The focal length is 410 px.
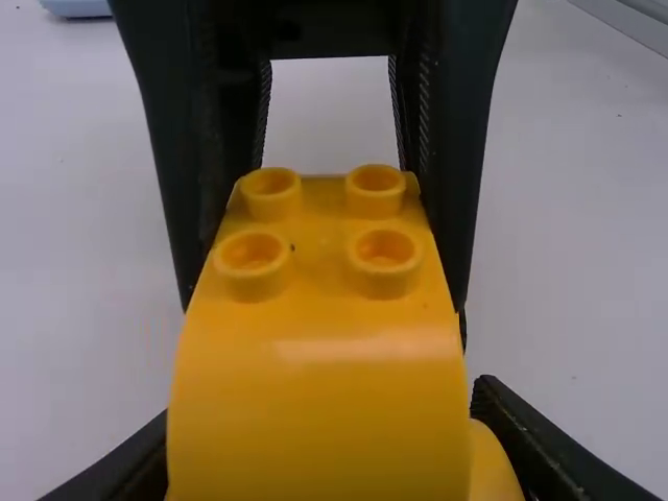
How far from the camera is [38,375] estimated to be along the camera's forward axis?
0.370 ft

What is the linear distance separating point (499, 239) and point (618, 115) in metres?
0.13

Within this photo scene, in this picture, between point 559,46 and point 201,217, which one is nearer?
point 201,217

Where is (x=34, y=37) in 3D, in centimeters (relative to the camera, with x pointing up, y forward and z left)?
(17.1, 31.8, 24.2)

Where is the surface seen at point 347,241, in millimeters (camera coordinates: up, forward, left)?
(2, 61, -1)

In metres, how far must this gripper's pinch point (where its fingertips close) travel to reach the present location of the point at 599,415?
0.07

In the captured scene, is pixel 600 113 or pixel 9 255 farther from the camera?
pixel 600 113

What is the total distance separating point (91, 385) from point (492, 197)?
0.15 meters

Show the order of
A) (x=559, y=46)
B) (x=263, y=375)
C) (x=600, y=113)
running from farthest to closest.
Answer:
1. (x=559, y=46)
2. (x=600, y=113)
3. (x=263, y=375)

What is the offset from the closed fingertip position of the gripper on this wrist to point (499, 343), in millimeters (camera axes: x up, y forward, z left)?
(8, 23, -45)

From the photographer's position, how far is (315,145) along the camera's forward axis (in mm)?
198

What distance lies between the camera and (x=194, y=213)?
60 mm

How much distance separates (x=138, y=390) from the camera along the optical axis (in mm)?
109

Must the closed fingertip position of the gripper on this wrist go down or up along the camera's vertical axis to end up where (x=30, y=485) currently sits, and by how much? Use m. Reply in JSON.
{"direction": "down", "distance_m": 0.019}

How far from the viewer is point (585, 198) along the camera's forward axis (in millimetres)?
166

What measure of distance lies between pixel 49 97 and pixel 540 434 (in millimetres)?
298

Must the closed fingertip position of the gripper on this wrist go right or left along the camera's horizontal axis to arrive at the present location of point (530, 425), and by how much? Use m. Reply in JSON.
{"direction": "right", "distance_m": 0.029}

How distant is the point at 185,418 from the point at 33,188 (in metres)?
0.18

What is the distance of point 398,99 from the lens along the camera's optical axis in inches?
4.22

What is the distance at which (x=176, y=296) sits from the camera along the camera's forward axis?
0.13 m

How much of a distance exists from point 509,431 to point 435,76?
5.6 centimetres

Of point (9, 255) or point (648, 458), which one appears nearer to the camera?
point (648, 458)

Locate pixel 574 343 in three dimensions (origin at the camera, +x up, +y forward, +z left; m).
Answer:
(-0.026, 0.118, -0.068)

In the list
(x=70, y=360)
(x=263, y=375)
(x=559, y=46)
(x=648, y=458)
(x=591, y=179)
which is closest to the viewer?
(x=263, y=375)

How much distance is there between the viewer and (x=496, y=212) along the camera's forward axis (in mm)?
160

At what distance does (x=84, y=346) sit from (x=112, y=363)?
1.2 cm

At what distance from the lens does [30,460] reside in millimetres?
97
